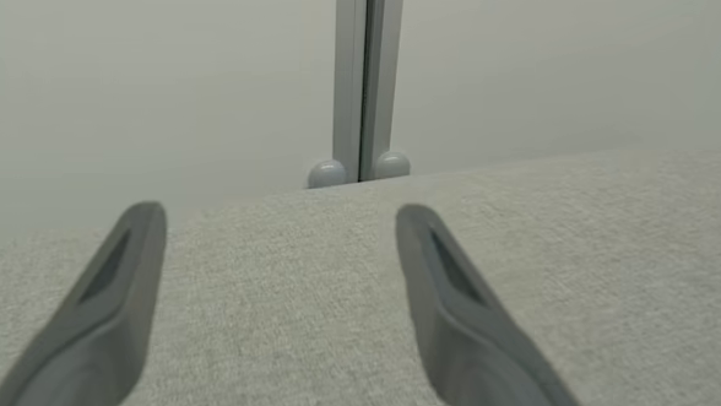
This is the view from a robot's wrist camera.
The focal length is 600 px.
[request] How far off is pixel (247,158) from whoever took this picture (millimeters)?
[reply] Around 580 mm.
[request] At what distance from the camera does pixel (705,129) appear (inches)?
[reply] Pixel (705,129) sits about 30.1 in away.
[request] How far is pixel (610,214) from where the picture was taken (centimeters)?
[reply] Roughly 27.8 cm.
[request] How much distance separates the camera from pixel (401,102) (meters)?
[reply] Roughly 0.615 m.
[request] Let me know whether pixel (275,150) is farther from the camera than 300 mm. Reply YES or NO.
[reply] YES.
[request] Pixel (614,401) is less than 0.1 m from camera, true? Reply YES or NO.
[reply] NO.
